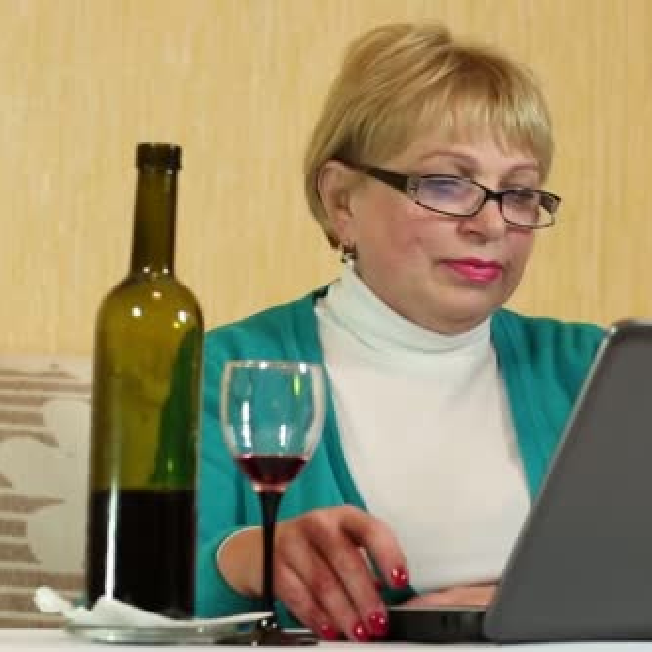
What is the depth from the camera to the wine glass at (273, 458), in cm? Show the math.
Edge pixels: (273, 360), (273, 645)
Physical span across the line of sight ≈ 19.1 cm
Apparent span = 645 − 360 = 285 px
Focal length ≈ 3150 px
Depth = focal length × physical span / apparent span = 3150 × 19.1 / 285 = 211.1 cm
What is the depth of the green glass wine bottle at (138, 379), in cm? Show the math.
Edge pixels: (156, 143), (138, 605)
Physical span across the line of sight ≈ 31.4 cm
Apparent span = √((156 − 138)² + (605 − 143)²) = 462 px
Depth = focal length × physical span / apparent span = 3150 × 31.4 / 462 = 214.1 cm
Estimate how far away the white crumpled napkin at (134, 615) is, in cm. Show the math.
Edge pixels: (36, 588), (270, 617)
Physical span across the line of sight ≈ 15.3 cm
Apparent span = √((270 − 36)² + (617 − 588)²) = 236 px
Depth = focal length × physical span / apparent span = 3150 × 15.3 / 236 = 204.2 cm
